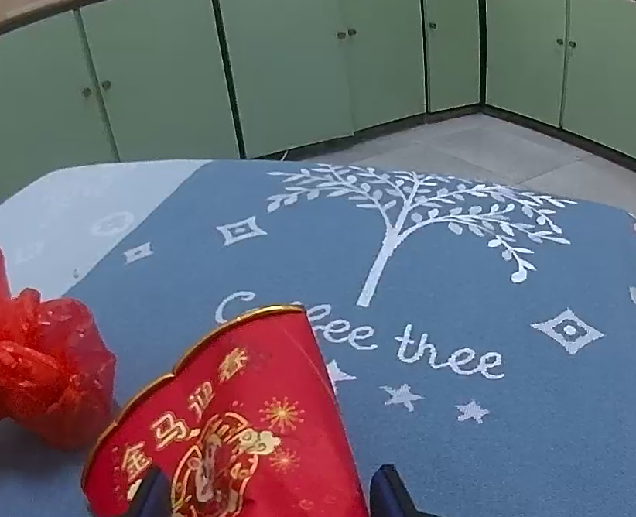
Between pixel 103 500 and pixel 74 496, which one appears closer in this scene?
pixel 103 500

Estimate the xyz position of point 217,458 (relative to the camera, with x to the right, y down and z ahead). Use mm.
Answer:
(-23, 46, 102)

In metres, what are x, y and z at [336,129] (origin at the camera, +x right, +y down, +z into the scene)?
(0.082, -0.522, 1.875)

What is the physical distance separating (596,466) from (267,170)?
0.966 ft

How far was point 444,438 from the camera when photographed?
0.502 ft

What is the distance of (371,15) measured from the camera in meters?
1.743

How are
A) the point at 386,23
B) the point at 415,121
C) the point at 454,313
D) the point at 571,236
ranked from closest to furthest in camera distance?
the point at 454,313 → the point at 571,236 → the point at 386,23 → the point at 415,121

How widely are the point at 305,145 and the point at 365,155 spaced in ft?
0.777

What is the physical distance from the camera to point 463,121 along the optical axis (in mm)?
2220

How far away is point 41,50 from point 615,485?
1.526 m

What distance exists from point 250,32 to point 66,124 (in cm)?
67.6

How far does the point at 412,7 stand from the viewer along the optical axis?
1.835m

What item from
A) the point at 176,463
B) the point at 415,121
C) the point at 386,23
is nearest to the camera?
the point at 176,463

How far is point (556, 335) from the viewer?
0.191 metres

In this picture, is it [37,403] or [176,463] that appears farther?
[37,403]

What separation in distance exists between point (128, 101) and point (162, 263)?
1318 millimetres

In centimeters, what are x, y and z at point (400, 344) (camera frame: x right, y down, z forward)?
(3.5, 3.5, 19.4)

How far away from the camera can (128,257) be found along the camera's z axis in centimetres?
27.6

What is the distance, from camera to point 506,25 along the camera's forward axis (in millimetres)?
2002

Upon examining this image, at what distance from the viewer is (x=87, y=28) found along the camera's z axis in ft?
3.909

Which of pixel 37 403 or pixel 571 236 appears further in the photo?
pixel 571 236

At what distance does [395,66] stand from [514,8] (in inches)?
28.60

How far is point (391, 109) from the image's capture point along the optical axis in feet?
6.549
